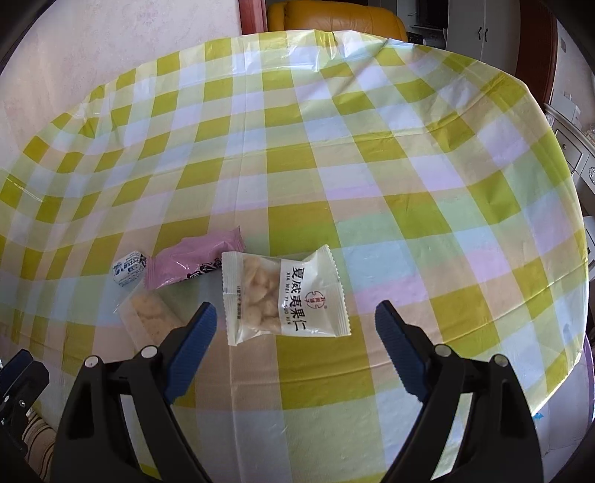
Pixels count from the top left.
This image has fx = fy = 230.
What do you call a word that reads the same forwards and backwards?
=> A palindrome
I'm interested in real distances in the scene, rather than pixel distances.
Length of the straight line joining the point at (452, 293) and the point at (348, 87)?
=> Around 35.1 cm.
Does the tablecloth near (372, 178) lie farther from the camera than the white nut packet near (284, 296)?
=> Yes
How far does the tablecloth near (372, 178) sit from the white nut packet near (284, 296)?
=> Close to 16.2 cm.
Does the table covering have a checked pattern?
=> Yes, it has a checked pattern.
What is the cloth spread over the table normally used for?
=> It is normally used to protect a table from spills and scratches and to decorate it.
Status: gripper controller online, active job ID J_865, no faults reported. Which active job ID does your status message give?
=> The active job ID is J_865.
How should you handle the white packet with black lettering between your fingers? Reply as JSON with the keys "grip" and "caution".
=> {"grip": "close gently on the packet's sides", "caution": "avoid squeezing hard, as the contents could be crushed or the wrapper torn"}
